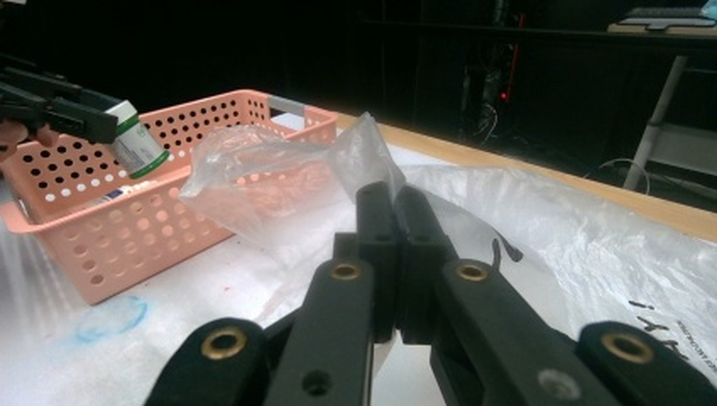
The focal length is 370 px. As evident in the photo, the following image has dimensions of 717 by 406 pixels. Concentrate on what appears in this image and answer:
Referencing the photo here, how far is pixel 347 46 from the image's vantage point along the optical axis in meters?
1.37

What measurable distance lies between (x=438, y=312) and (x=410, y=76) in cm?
168.5

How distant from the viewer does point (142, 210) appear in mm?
288

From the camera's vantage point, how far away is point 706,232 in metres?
0.35

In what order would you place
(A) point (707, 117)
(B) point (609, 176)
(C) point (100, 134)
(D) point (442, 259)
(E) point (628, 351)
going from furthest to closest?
(B) point (609, 176) > (A) point (707, 117) > (C) point (100, 134) > (D) point (442, 259) > (E) point (628, 351)

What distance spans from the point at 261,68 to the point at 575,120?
1.34 meters

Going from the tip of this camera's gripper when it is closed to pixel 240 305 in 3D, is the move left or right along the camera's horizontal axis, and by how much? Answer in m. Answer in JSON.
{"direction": "left", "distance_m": 0.099}

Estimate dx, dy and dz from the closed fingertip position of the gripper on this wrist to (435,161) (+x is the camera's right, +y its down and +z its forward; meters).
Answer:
(0.097, -0.063, 0.391)

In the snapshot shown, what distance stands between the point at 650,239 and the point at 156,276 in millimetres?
399

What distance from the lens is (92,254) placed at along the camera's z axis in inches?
10.76

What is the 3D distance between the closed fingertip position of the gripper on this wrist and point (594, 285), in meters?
0.22

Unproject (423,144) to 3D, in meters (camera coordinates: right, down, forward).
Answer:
(0.101, -0.089, 0.564)

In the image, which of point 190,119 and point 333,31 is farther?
point 333,31

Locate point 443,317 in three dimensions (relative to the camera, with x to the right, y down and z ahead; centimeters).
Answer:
(1.8, 2.3, 7.5)

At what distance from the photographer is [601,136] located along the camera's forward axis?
151.6 cm

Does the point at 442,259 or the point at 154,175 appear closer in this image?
the point at 442,259

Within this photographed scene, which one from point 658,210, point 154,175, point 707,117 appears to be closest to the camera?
point 658,210

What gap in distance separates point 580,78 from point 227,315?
68.88 inches

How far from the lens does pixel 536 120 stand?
177.9cm

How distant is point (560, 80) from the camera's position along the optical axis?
1628mm

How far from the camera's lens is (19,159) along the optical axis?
378 mm

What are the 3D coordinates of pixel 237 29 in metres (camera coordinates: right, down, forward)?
(-0.345, -0.497, 1.050)

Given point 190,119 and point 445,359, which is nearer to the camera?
point 445,359

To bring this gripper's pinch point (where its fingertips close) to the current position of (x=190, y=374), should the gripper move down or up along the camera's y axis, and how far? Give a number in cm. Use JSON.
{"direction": "down", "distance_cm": 1.8}

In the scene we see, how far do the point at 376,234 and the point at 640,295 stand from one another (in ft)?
0.83

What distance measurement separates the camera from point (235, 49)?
3.478ft

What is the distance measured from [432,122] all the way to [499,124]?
0.44 meters
